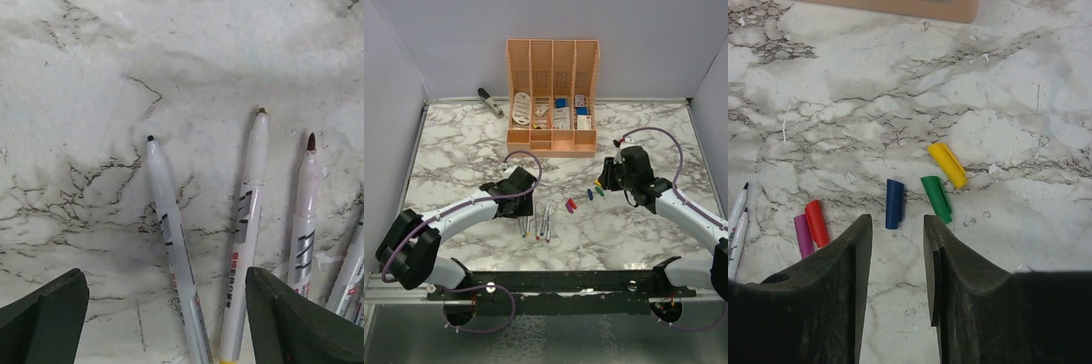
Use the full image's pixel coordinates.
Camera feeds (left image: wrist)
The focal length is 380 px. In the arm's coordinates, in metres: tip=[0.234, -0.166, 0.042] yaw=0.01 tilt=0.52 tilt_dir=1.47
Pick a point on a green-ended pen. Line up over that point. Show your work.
Green-ended pen: pixel (179, 262)
Going straight down, the gripper lands at: (164, 253)
Error right in the picture ~ 0.006 m
Error up in the picture ~ -0.005 m
Picture right, in the arm's axes = (cos(yaw), sin(yaw)) = (cos(0.01), sin(0.01)) = (1.000, 0.010)
Picture up, in the arm's axes = (-sin(yaw), cos(yaw)) = (-0.010, 1.000)
Move = error right * picture right + error up * picture up = 0.006 * (1.000, 0.010) + (-0.005) * (-0.010, 1.000) = (0.006, -0.005) m
New position = tip + move = (0.234, -0.166) + (0.006, -0.005) = (0.240, -0.171) m
Distance to move = sqrt(0.006**2 + (-0.005)**2) = 0.008 m
Lined up before moving (within 0.02 m)? 0.008 < 0.02, so yes
